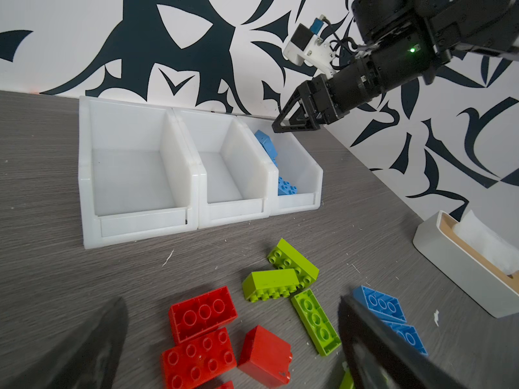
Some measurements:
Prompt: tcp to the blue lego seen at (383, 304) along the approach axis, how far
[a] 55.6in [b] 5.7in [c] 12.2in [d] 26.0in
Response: b

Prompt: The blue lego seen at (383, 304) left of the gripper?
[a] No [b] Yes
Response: a

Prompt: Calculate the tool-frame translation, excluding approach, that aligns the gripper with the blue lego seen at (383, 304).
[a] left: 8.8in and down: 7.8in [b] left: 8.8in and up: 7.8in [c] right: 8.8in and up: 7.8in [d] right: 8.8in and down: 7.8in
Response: d

